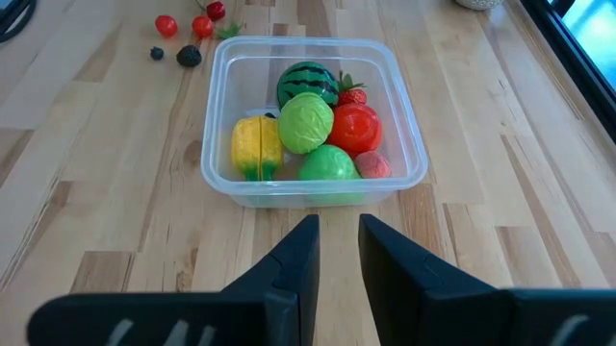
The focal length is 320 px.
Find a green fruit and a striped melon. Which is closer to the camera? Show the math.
Green fruit: at (306, 114), depth: about 25.6 cm
Striped melon: at (306, 77), depth: about 29.6 cm
Comparison: 25.6 < 29.6
Answer: green fruit
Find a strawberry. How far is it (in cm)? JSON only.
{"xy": [351, 95], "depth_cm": 32.1}
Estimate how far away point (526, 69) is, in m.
0.44
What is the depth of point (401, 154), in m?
0.26
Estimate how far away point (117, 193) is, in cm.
27.9
